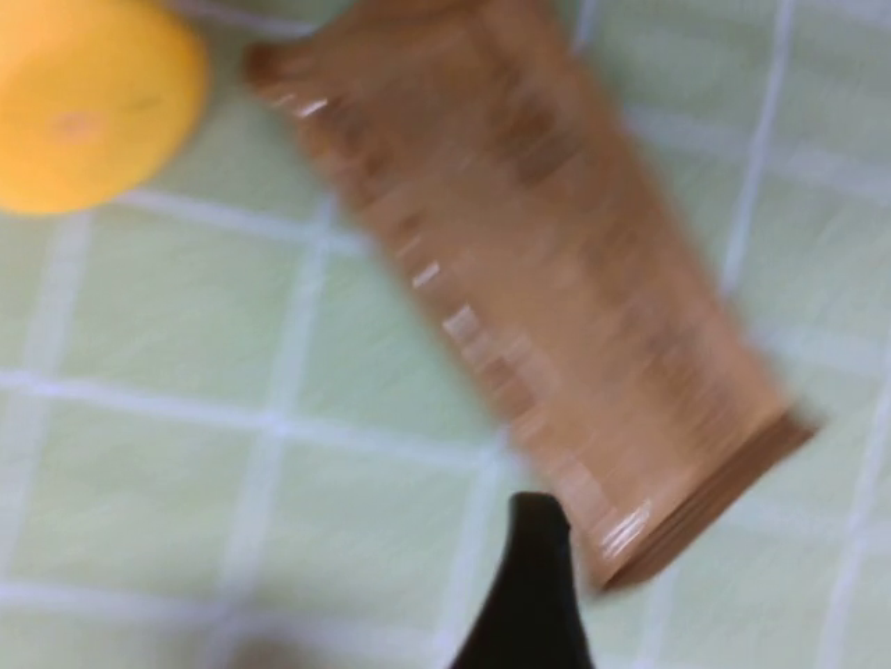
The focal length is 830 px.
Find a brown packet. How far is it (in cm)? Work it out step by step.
Pixel: (453, 119)
Endpoints: (436, 323), (648, 177)
Apparent size = sqrt((648 - 436)^2 + (323 - 177)^2) = 257 px
Physical size: about 5.8 cm
Distance = focal length * physical size / apparent size = 830 * 5.8 / 257 = 18.7 cm
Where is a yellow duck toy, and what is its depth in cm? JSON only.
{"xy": [103, 77], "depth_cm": 13.9}
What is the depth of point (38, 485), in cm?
16.9
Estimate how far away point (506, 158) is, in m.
0.18
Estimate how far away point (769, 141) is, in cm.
19.9
